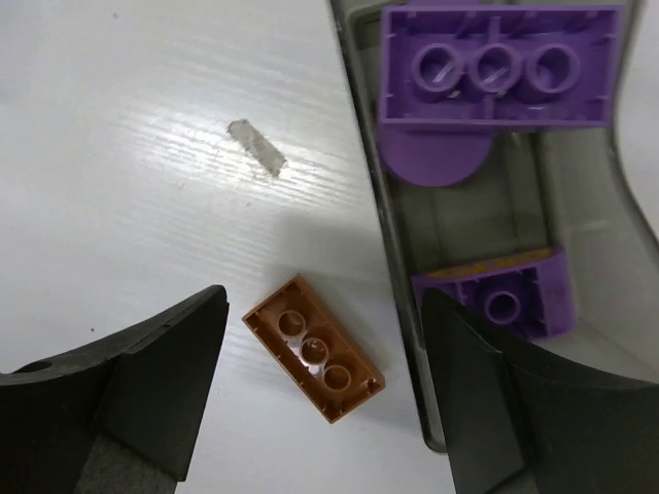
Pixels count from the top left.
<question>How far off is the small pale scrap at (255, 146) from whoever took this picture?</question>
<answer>17.8 centimetres</answer>
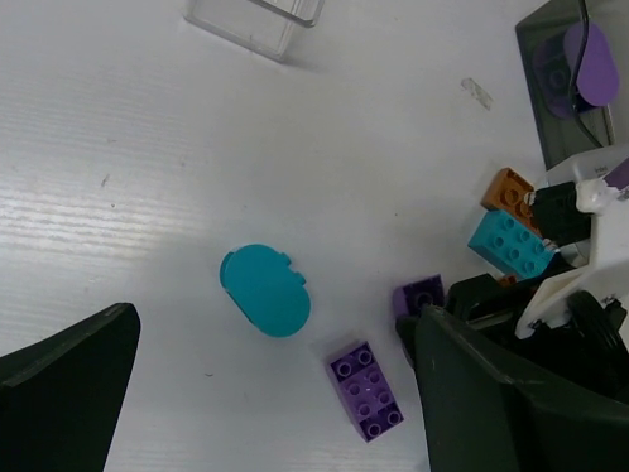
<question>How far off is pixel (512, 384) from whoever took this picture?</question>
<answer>8.5 centimetres</answer>
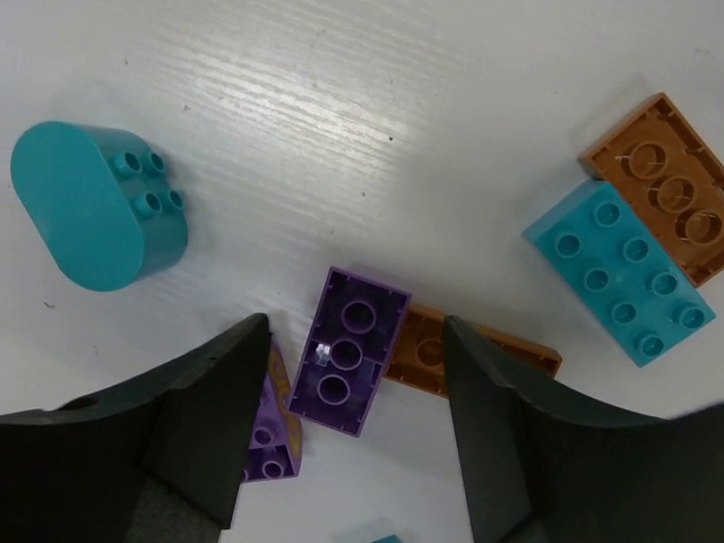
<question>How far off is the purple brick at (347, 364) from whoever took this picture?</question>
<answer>16.9 centimetres</answer>
